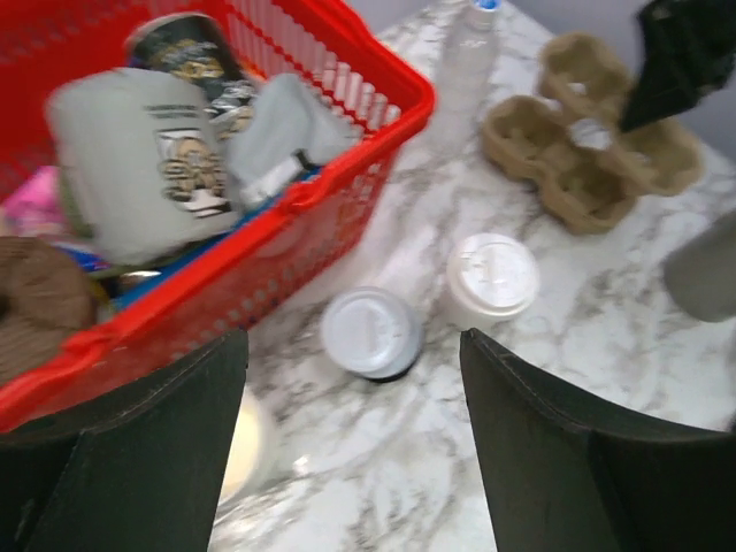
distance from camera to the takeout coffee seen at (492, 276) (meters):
0.42
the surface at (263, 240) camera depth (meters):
0.30
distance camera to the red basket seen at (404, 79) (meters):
0.35
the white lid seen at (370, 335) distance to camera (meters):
0.48
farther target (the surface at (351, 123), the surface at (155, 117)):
surface at (351, 123)
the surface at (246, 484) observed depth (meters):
0.28
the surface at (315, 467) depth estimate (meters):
0.45
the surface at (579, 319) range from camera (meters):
0.55
